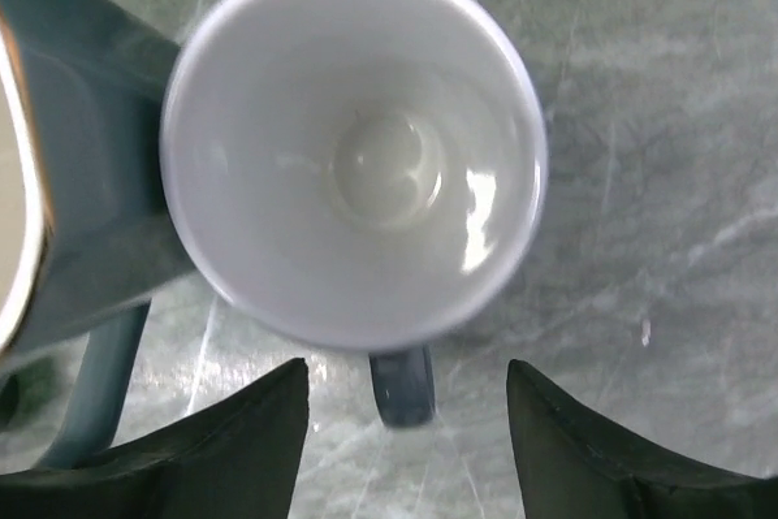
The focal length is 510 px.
### left or right to line up w/ the mug near (355,150)?
left

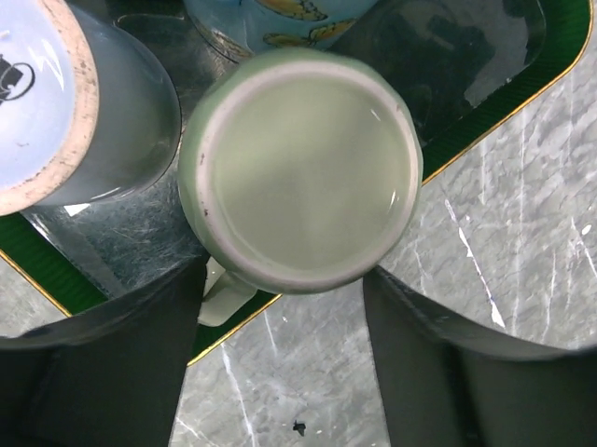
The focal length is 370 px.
### left or right to line up w/ the light blue mug near (243,28)?
left

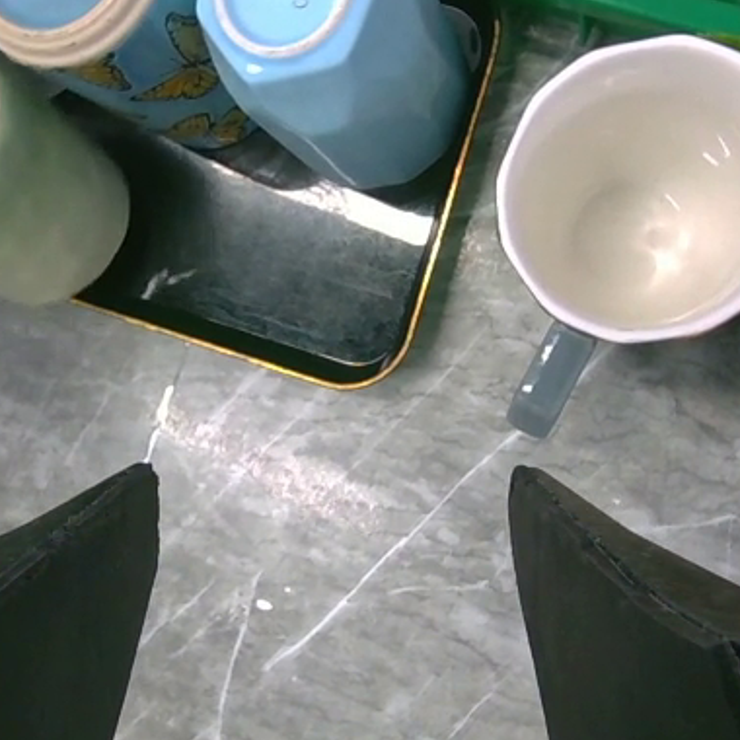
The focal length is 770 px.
### left or right to line up w/ the handle near (546,388)?
right

